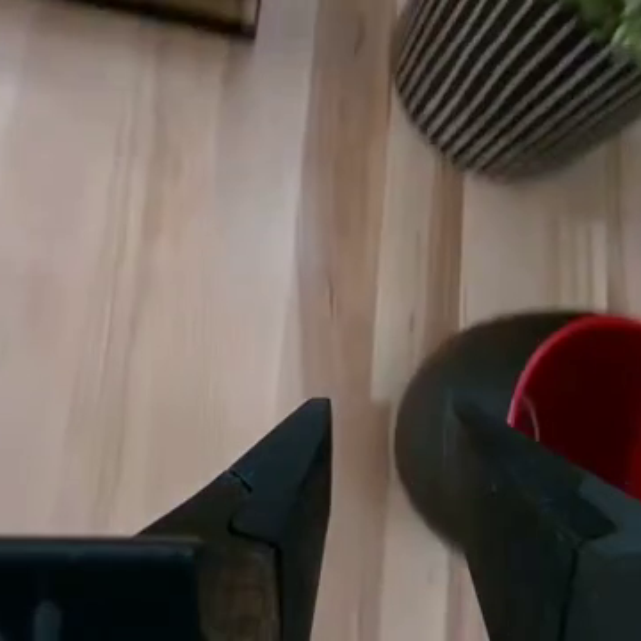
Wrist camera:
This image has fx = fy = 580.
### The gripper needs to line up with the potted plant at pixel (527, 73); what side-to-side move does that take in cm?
right: 6.4 cm

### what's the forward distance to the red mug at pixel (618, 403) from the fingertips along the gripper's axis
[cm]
roughly 11.1 cm

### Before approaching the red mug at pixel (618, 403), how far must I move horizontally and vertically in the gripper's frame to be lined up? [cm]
right: 10.0 cm, down: 5.3 cm

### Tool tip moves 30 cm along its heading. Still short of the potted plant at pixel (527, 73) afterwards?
no

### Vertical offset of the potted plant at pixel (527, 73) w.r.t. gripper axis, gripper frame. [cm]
up: 7.2 cm

